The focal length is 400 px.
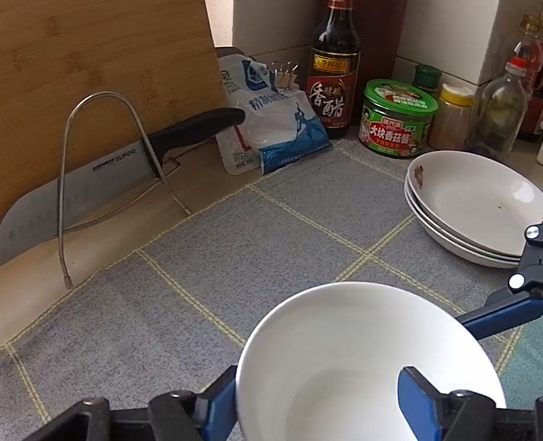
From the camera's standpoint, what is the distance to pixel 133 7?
345mm

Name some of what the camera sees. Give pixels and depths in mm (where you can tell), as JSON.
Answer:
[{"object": "white bowl", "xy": [357, 381], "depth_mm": 166}, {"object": "desk", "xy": [126, 220], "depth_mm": 412}, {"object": "wire rack", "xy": [62, 178]}, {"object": "bamboo cutting board", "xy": [35, 80], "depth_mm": 288}, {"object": "salt bag", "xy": [271, 118], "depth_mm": 477}, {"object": "green tub", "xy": [397, 119], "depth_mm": 498}]

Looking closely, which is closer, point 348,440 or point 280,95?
point 348,440

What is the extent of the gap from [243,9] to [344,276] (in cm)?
37.5

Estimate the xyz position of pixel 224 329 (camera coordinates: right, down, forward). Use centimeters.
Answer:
(-3.8, 8.4, 30.4)

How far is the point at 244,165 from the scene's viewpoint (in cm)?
49.7

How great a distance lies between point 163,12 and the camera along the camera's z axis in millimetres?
371

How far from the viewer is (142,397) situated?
0.834ft

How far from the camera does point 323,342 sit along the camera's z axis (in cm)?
16.9

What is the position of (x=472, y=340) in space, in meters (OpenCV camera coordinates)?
(0.087, 0.051, 0.152)

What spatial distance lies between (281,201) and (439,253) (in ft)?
0.58

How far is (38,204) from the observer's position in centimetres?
30.3

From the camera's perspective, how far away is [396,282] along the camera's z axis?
1.137 feet

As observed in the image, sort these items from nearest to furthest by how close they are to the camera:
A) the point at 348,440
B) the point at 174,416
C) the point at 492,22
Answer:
the point at 174,416, the point at 348,440, the point at 492,22

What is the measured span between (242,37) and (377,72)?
20.9 cm

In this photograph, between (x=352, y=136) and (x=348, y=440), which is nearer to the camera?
(x=348, y=440)

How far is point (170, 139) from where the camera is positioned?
15.31 inches

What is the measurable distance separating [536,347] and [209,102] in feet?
1.38
